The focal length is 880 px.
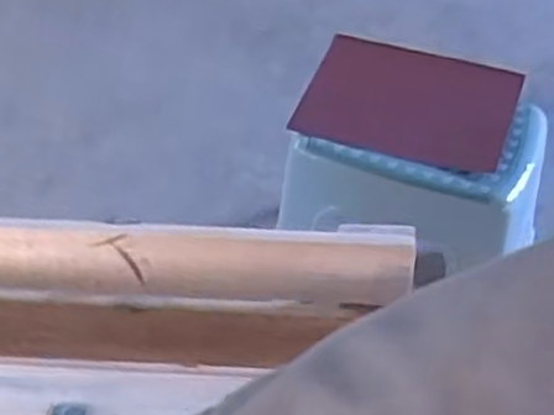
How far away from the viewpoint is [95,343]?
73.2 centimetres

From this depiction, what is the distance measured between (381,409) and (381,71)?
962 mm

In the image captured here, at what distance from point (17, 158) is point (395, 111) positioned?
2.428 feet

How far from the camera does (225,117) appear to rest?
166.2 centimetres

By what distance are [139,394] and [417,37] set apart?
1305 mm

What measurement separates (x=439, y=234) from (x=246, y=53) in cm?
75.5

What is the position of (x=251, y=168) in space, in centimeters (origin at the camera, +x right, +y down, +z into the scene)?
(-4.2, -6.3, 148.9)

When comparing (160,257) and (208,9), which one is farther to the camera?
(208,9)

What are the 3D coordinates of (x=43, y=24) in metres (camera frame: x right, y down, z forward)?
(-0.456, -0.355, 1.786)

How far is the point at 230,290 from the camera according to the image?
2.275 ft

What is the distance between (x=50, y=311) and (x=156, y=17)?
3.783 ft

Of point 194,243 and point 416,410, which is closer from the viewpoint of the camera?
point 416,410

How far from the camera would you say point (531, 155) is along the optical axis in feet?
3.61

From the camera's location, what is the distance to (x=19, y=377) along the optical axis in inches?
22.18

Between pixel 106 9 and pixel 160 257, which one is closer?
pixel 160 257

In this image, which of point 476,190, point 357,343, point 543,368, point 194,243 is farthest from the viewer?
point 476,190

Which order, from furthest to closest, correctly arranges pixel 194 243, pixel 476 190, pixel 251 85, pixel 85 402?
1. pixel 251 85
2. pixel 476 190
3. pixel 194 243
4. pixel 85 402

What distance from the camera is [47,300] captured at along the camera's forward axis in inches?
28.05

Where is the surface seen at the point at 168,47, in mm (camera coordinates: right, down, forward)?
(-209, -306, 1751)

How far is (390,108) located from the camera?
1244 mm

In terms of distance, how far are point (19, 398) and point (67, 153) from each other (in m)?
1.13

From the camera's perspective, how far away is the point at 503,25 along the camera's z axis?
1.69 meters

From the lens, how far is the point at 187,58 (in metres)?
1.74
